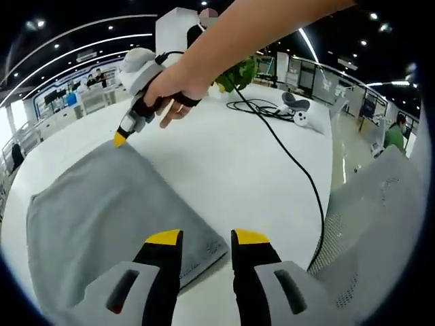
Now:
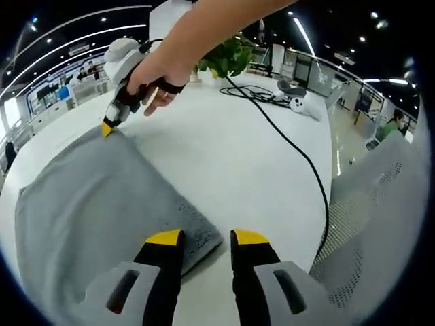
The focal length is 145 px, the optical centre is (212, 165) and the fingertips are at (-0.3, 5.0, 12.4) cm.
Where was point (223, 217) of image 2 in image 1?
[229, 229]
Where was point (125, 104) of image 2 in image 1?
[141, 116]
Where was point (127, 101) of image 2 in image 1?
[143, 112]
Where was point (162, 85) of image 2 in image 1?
[179, 98]
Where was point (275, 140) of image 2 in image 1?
[278, 156]
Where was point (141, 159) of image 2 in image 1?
[153, 171]
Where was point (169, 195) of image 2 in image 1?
[181, 209]
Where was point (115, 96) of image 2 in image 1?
[132, 107]
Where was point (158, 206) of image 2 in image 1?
[170, 219]
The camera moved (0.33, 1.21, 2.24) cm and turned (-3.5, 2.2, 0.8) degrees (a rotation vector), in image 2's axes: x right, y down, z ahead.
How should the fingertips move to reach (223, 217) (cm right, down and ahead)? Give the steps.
Same point in image 1: (229, 229)
Lens distortion: small
Corrected for the turn = (229, 229) rotated by (3.5, -2.2, -0.8) degrees = (224, 218)
Shift in x = 224 − 223 = 1 px, too small to triangulate
Depth by eye ≈ 14.7 cm
Right of the camera ≈ 1.2 cm
Down from the camera ≈ 5.5 cm
Offset = (right, down, depth) − fingertips = (1.2, 5.5, 14.7) − (-0.3, 5.0, 12.4) = (1.5, 0.5, 2.3) cm
Between the fingers? no
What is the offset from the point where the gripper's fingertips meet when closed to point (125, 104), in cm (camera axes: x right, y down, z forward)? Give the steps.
Same point in image 1: (141, 116)
Lens distortion: too large to triangulate
Depth by eye ≈ 19.3 cm
Right of the camera ≈ -14.5 cm
Down from the camera ≈ -10.1 cm
Offset = (right, down, depth) − fingertips = (-14.5, -10.1, 19.3) − (-0.3, 5.0, 12.4) = (-14.2, -15.1, 6.9) cm
Between the fingers? no
